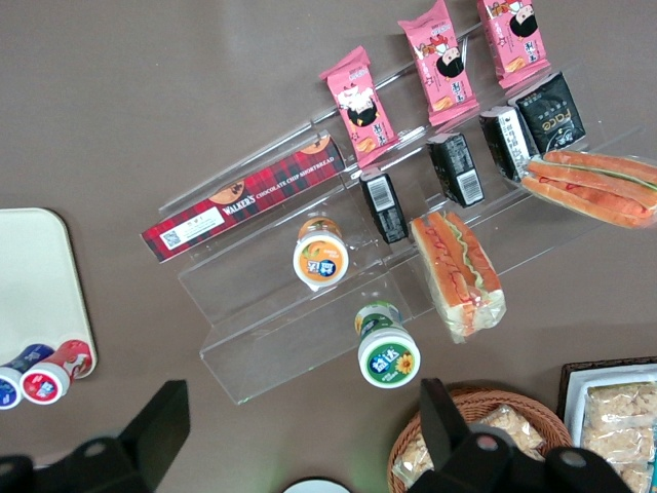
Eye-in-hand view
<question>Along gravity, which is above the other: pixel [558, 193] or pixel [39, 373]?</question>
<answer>pixel [558, 193]</answer>
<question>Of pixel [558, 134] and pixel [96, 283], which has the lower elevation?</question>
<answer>pixel [96, 283]</answer>
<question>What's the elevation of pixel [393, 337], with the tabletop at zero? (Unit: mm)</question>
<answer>~232mm</answer>
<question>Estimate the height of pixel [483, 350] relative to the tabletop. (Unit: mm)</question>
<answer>~0mm</answer>
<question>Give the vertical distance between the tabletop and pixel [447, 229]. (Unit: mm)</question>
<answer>~183mm</answer>
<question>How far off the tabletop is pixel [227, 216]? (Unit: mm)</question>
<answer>~111mm</answer>
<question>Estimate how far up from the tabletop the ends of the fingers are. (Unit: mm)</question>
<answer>~412mm</answer>
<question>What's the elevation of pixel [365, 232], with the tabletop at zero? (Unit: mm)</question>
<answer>~17mm</answer>
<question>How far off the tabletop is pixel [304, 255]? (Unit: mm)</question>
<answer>~174mm</answer>
